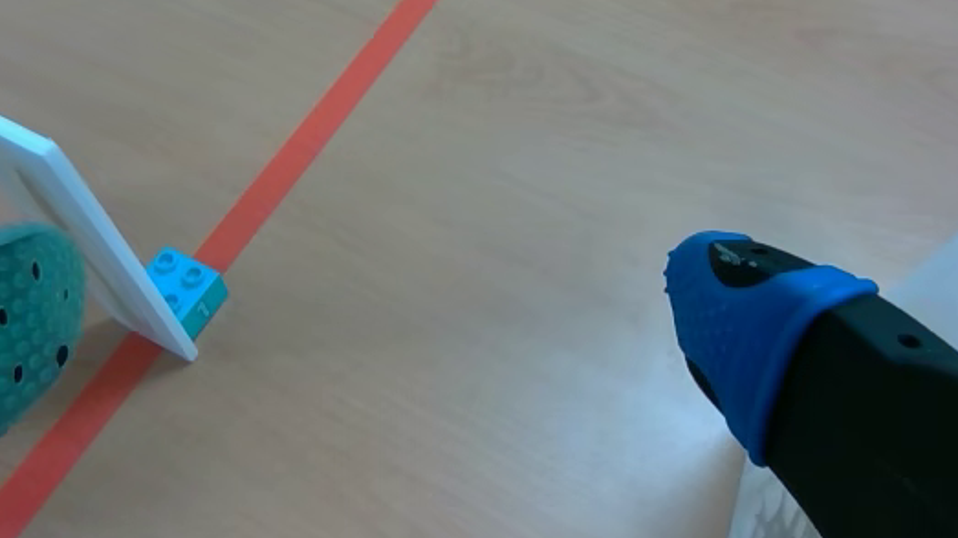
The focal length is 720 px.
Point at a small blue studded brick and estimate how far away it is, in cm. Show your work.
Pixel: (195, 290)
Edges: (166, 249), (211, 316)
Size in the image = sqrt((211 - 166)**2 + (316 - 249)**2) = 81 px
Real size ~ 3.8 cm
Depth = focal length * real size / size in the image = 720 * 3.8 / 81 = 33.8 cm
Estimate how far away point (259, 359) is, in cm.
33.2
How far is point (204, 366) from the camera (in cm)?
33.0
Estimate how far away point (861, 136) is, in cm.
39.6
